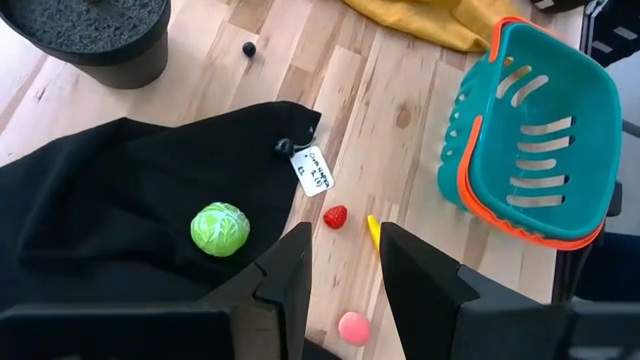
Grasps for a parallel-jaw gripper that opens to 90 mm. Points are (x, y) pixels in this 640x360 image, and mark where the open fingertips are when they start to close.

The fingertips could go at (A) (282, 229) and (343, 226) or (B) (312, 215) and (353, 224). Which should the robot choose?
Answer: B

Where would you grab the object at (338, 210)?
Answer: [[327, 198], [340, 237]]

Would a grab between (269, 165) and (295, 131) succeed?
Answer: Yes

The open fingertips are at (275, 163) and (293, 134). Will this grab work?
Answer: Yes

